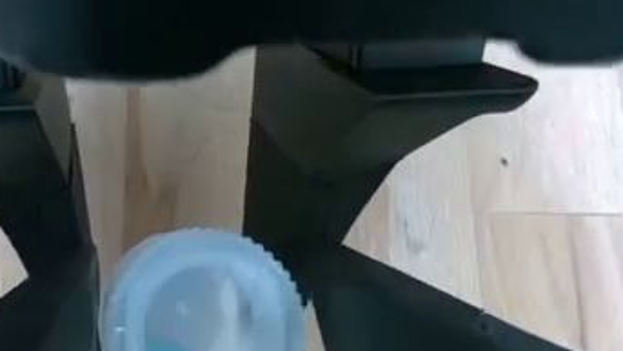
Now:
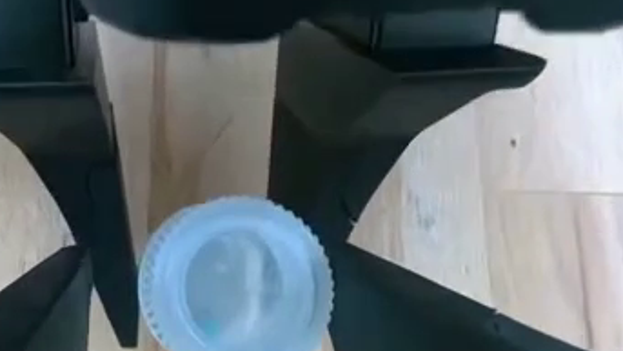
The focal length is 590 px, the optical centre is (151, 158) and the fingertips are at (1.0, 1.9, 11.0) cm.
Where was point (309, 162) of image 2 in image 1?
[288, 187]
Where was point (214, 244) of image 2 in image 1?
[177, 280]
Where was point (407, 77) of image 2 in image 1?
[390, 99]
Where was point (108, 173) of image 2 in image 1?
[60, 203]
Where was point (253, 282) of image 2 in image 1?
[221, 320]
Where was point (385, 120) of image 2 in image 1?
[368, 144]
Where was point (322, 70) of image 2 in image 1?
[301, 90]
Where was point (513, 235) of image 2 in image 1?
[505, 256]
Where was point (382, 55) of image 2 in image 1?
[364, 75]
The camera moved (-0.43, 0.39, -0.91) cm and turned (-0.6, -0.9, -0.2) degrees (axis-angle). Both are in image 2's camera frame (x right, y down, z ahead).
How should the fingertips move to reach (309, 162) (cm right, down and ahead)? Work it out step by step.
In image 1: (288, 187)
Lens distortion: small
Without the rotation = (288, 187) rotated by (0.6, 0.9, 0.2) degrees = (298, 181)
Disparity in y = 181 - 162 = 19 px
Pixels from centre = 181 - 158 = 23 px
Depth = (focal length * move down - pixels from centre * move ahead) / disparity = (590 * 0.39 - 23 * (-0.91)) / 19 = (230.1 - (-20.93)) / 19 = 251.03 / 19 = 13.2 cm
Right of the camera = (x - centre x) * depth / focal length = (309 - 151) * 13.2 / 590 = 3.5 cm
Down from the camera = (y - centre y) * depth / focal length = (162 - 158) * 13.2 / 590 = 0.1 cm
From the fingertips = (right, down, depth) - fingertips = (3.5, 0.1, 13.2) - (1.0, 1.9, 11.0) = (2.5, -1.8, 2.2) cm
Between the fingers? no
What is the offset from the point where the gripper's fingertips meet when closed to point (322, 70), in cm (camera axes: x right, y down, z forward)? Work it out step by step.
In image 1: (301, 90)
Lens distortion: small
Without the rotation = (301, 90) rotated by (0.6, 0.9, 0.2) degrees = (311, 84)
Disparity in y = 84 - 70 = 14 px
Pixels from centre = 84 - 158 = -74 px
Depth = (focal length * move down - pixels from centre * move ahead) / disparity = (590 * 0.39 - (-74) * (-0.91)) / 14 = (230.1 - 67.34) / 14 = 162.76 / 14 = 11.6 cm
Right of the camera = (x - centre x) * depth / focal length = (322 - 151) * 11.6 / 590 = 3.4 cm
Down from the camera = (y - centre y) * depth / focal length = (70 - 158) * 11.6 / 590 = -1.7 cm
From the fingertips = (right, down, depth) - fingertips = (3.4, -1.7, 11.6) - (1.0, 1.9, 11.0) = (2.4, -3.6, 0.6) cm
Between the fingers? no
